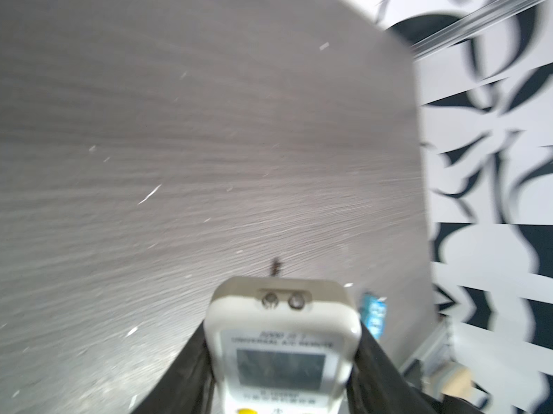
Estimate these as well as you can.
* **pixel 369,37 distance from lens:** 48.5 centimeters
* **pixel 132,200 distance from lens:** 21.9 centimeters
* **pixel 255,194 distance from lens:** 30.1 centimeters
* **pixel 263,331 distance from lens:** 7.0 centimeters
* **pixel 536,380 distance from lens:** 55.8 centimeters
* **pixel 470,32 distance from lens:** 57.1 centimeters
